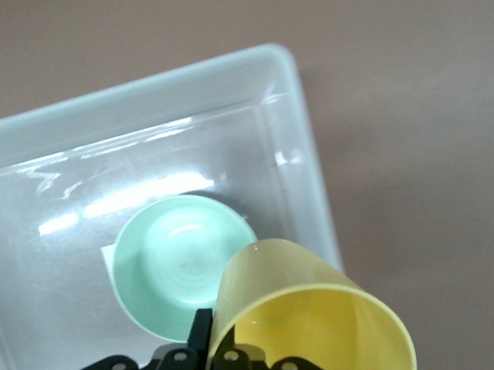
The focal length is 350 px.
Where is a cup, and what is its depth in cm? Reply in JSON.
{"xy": [323, 343], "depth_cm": 18.0}
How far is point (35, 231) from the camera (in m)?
0.316
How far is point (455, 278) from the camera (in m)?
0.324
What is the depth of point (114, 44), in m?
0.302
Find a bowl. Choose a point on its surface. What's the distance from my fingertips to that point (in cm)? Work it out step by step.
Where the fingertips would meet: at (214, 343), depth ~ 16.4 cm
Bowl: at (178, 261), depth ~ 32.0 cm
Ahead = object depth - fingertip depth = 32.0 - 16.4 = 15.6 cm
Right of the fingertips ~ -4.2 cm
Down from the fingertips ~ -1.6 cm
Distance = sqrt(ahead**2 + right**2 + down**2) = sqrt(15.6**2 + (-4.2)**2 + (-1.6)**2) = 16.2 cm
